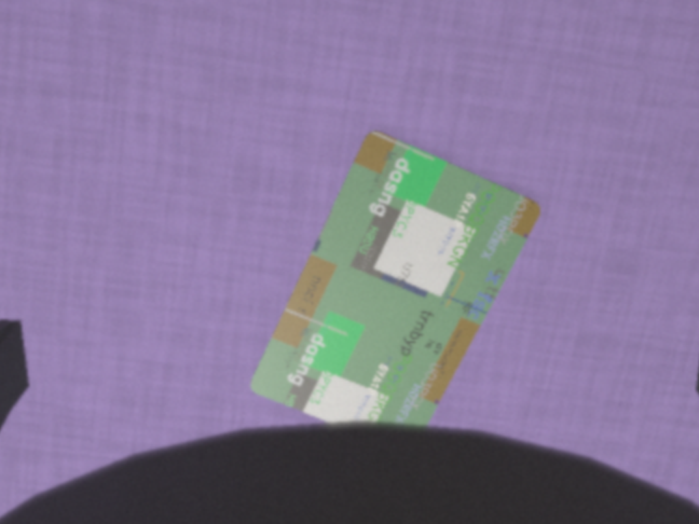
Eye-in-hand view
range to point <163, 366> - 25 centimetres
the card at <394, 288> depth value - 24 centimetres
3D distance between the card at <394, 288> and point <362, 77> - 6 centimetres
Euclidean point <4, 220>–point <638, 340> - 18 centimetres
depth at point <204, 271> - 24 centimetres
distance point <43, 325> to point <204, 271> - 5 centimetres
3D distance between point <163, 366> and point <450, 58> - 12 centimetres
